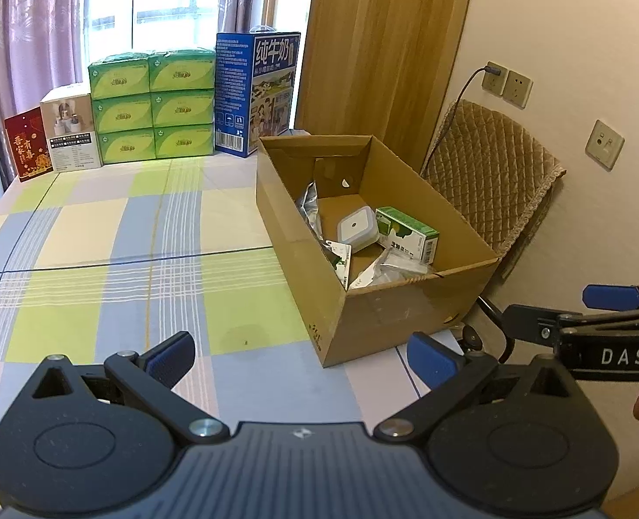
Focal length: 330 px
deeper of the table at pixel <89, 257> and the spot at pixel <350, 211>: the spot at pixel <350, 211>
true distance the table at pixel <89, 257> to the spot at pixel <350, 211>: 0.459 m
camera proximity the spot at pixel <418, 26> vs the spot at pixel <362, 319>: the spot at pixel <362, 319>
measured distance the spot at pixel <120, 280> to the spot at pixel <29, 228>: 0.272 m
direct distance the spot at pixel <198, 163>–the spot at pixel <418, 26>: 0.725 m
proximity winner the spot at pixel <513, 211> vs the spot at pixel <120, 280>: the spot at pixel <120, 280>
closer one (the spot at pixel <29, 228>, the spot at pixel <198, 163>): the spot at pixel <29, 228>
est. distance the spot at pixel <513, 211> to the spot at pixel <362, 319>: 0.618 m
